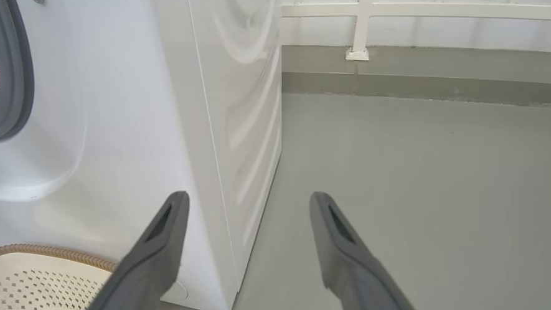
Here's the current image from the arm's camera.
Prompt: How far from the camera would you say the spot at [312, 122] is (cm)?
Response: It's roughly 78.9 centimetres from the lens.

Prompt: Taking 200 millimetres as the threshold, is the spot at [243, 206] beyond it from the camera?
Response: yes

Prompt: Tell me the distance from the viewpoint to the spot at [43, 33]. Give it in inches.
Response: 8.0 inches.

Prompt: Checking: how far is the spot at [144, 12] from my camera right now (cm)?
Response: That's 16.4 centimetres.

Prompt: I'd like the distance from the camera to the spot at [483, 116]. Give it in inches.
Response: That's 31.3 inches.

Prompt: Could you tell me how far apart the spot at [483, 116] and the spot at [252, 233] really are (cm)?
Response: About 66.3 centimetres, straight-line.

